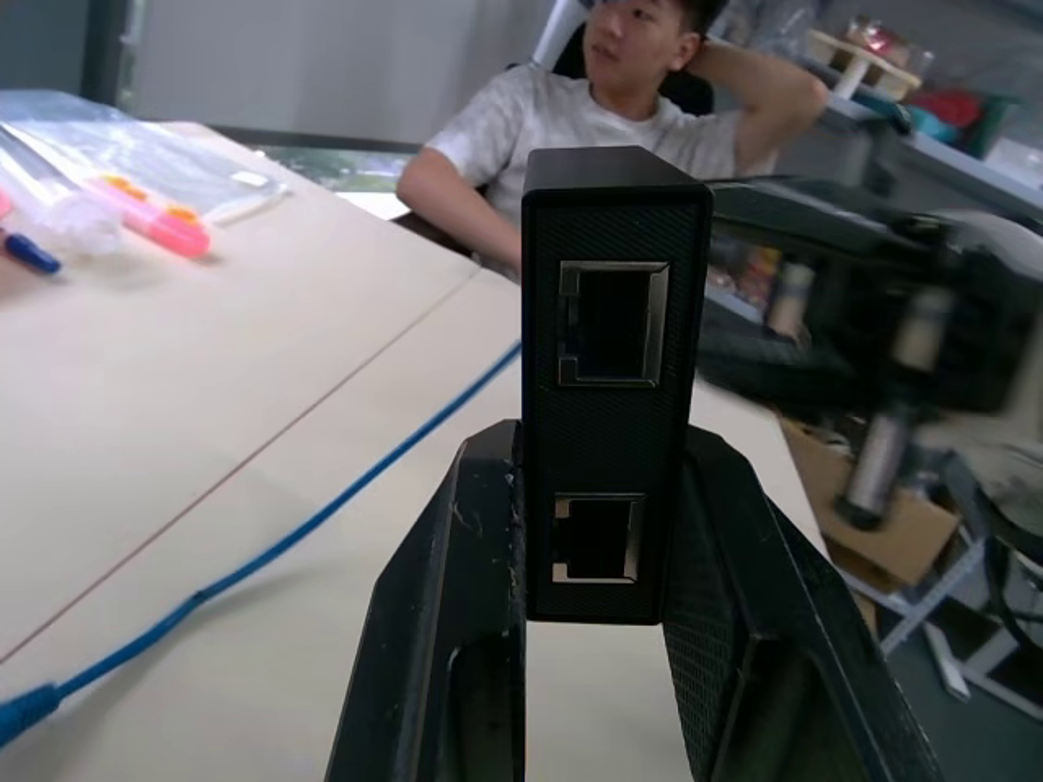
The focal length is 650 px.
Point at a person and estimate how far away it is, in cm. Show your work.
Pixel: (571, 123)
Edges: (403, 201), (764, 53)
Span in the image = √((764 − 403)² + (201 − 53)²) = 390 px
Physical span ≈ 55.7 cm
Distance from the camera = focal length × physical span / span in the image = 650 × 55.7 / 390 = 92.8 cm
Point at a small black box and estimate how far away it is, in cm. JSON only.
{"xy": [618, 383], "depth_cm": 7.8}
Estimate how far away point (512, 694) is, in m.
0.060
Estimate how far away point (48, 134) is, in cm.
46.6
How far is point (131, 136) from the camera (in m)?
0.537
